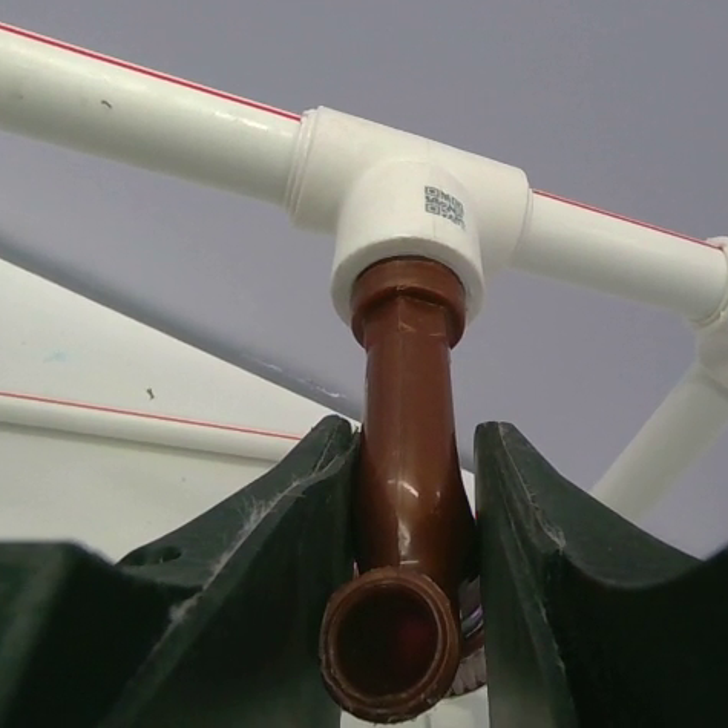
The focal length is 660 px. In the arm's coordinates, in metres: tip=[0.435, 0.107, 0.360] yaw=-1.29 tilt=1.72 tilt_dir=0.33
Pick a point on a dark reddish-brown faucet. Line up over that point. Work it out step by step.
Dark reddish-brown faucet: at (393, 629)
Spot straight below the gripper: (419, 438)
Offset right in the image ≈ -0.009 m
Offset up in the image ≈ -0.055 m
Image right, in the arm's axes = (cos(yaw), sin(yaw)) = (cos(-1.29), sin(-1.29)) = (0.277, -0.961)
Image up, in the arm's axes = (-sin(yaw), cos(yaw)) = (0.961, 0.277)
Move = offset right · image right + offset up · image up = -0.009 · (0.277, -0.961) + (-0.055) · (0.961, 0.277) = (-0.055, -0.007) m
Target = tip + move = (0.435, 0.107) + (-0.055, -0.007) = (0.380, 0.100) m
Distance to move = √((-0.055)² + (-0.007)²) = 0.055 m
Lined up before moving (within 0.02 m)? 0.055 ≥ 0.02, so no
